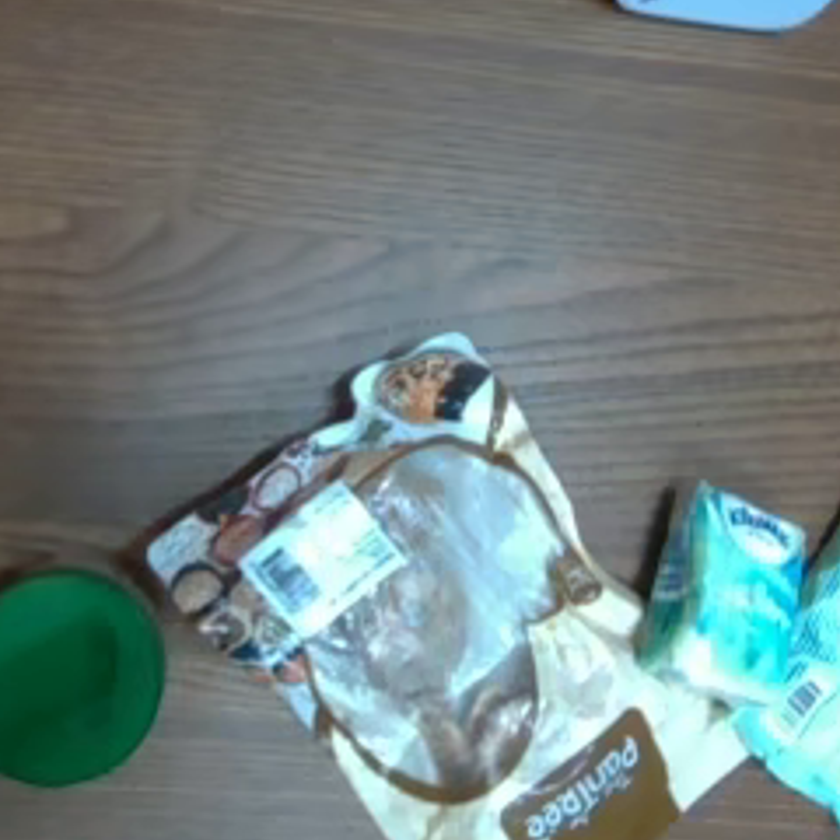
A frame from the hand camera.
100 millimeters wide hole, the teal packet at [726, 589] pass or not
Yep

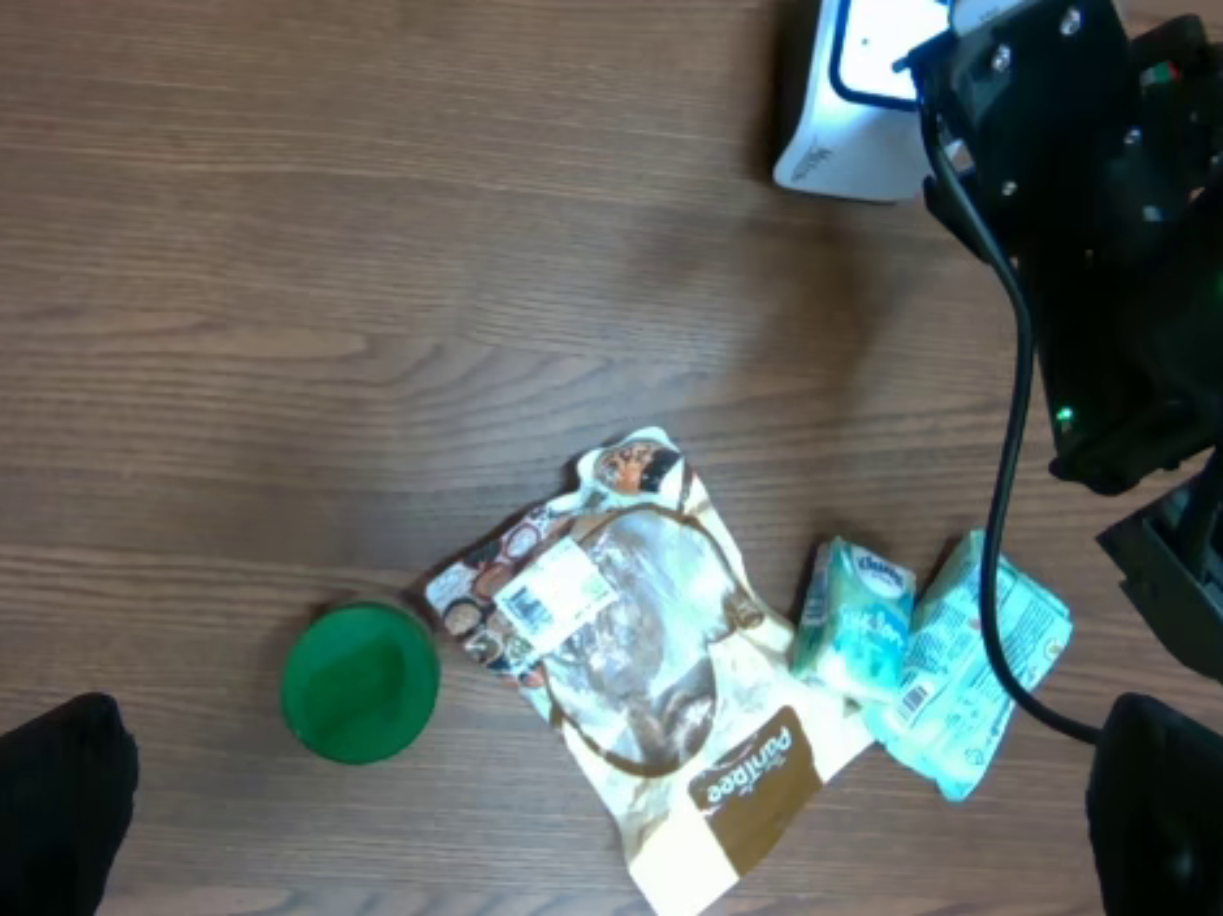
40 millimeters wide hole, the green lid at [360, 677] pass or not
Nope

